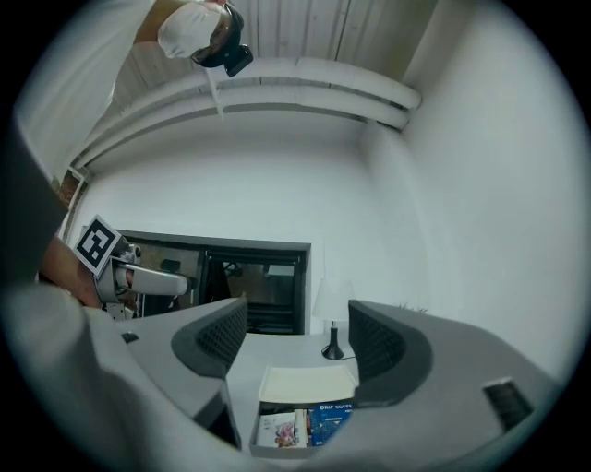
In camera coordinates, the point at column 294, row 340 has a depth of 65.9 centimetres.
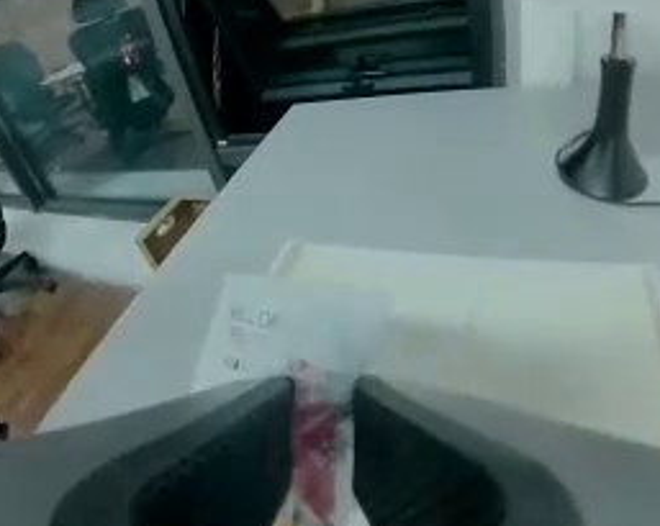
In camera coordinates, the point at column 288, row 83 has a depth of 131.3 centimetres.
